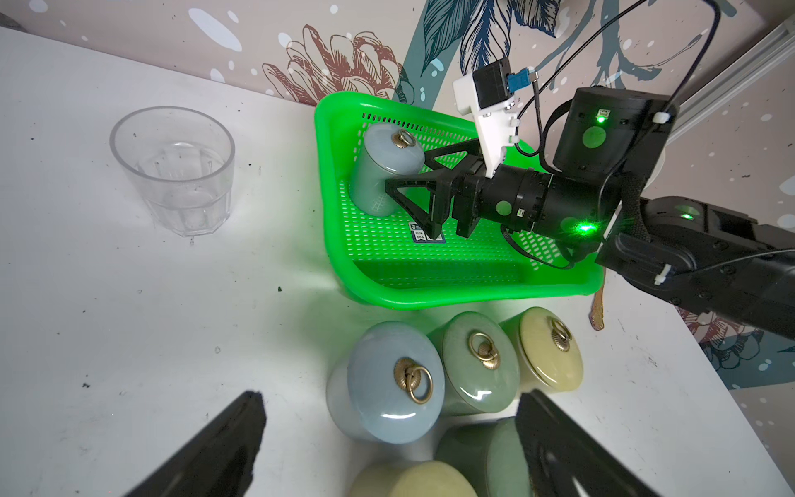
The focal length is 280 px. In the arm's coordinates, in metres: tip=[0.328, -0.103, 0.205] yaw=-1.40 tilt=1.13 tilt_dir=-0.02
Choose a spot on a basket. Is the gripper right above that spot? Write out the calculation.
Basket: pixel (451, 292)
Spot straight below the gripper: (306, 435)
Offset right in the picture ≈ 0.099 m
Offset up in the picture ≈ 0.101 m
Picture right, in the arm's axes = (cos(yaw), sin(yaw)) = (cos(-1.40), sin(-1.40)) = (0.170, -0.985)
Picture up, in the arm's axes = (-sin(yaw), cos(yaw)) = (0.985, 0.170)
Move = offset right * picture right + offset up * picture up = 0.099 * (0.170, -0.985) + 0.101 * (0.985, 0.170) = (0.116, -0.080) m
Target = tip + move = (0.328, -0.103) + (0.116, -0.080) = (0.444, -0.183) m
Distance to move = sqrt(0.116^2 + (-0.080)^2) = 0.141 m
Lined up (within 0.02 m)? 0.141 >= 0.02, so no
